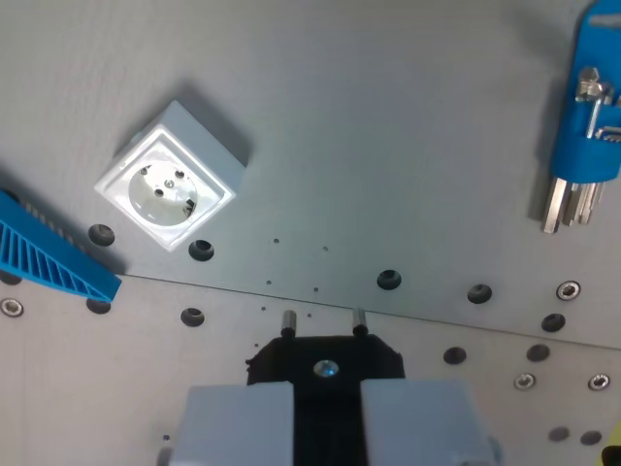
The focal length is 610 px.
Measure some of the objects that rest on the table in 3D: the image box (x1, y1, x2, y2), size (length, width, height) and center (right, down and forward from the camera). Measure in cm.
1. white power socket: [95, 101, 245, 250]; [6.0, 5.9, 5.0]; [-8.3, -3.7, 37.1] cm

